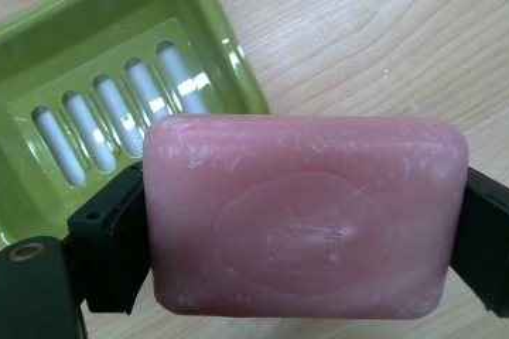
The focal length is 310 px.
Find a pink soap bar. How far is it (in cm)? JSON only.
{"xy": [304, 205], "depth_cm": 7.1}
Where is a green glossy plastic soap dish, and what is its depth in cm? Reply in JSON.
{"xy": [94, 67], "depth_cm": 14.7}
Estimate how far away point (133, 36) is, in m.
0.144
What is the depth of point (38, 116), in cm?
15.0
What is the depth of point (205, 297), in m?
0.078
